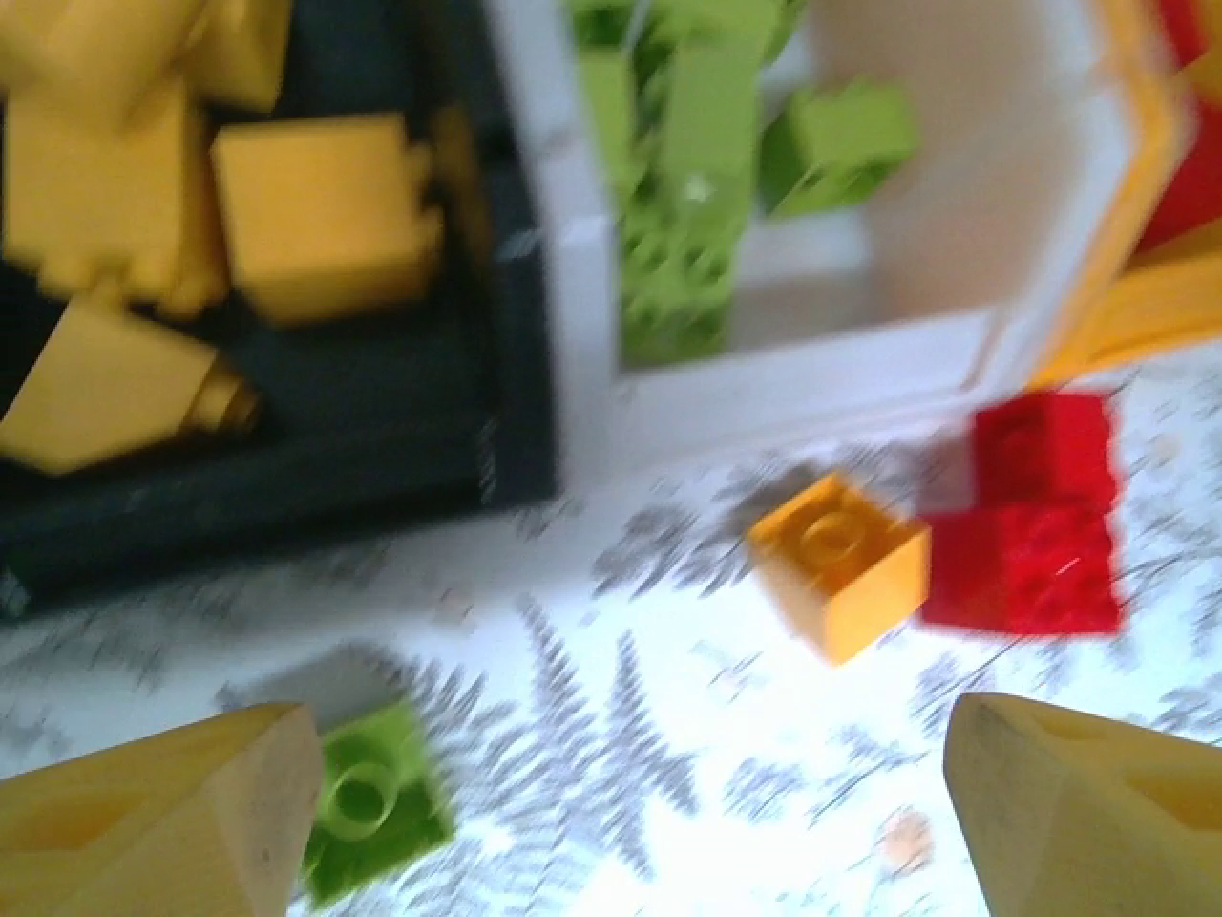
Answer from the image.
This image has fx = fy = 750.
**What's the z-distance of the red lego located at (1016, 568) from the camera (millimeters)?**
174

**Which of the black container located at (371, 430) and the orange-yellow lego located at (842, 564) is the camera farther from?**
orange-yellow lego

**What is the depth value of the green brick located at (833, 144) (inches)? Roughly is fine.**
7

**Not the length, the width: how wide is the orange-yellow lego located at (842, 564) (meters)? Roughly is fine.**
0.04

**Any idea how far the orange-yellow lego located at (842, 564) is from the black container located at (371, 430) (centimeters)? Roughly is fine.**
11

